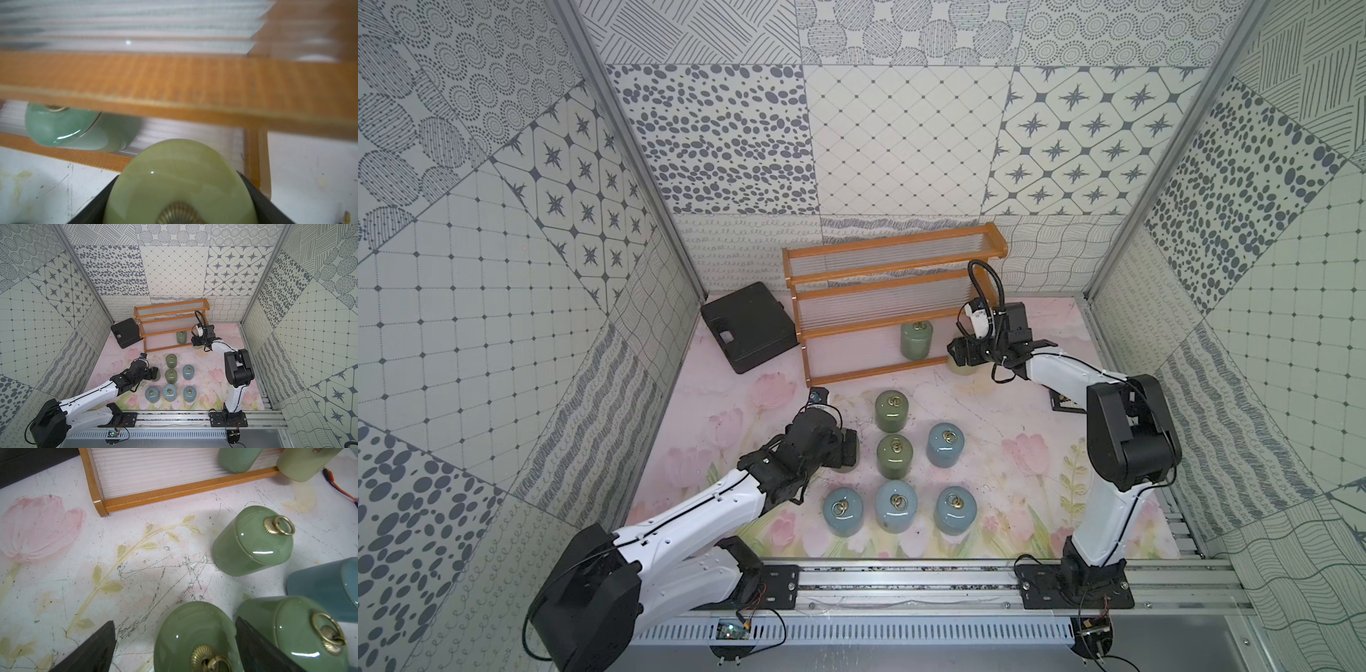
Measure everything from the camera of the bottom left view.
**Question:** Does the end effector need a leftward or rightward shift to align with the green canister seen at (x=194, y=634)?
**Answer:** right

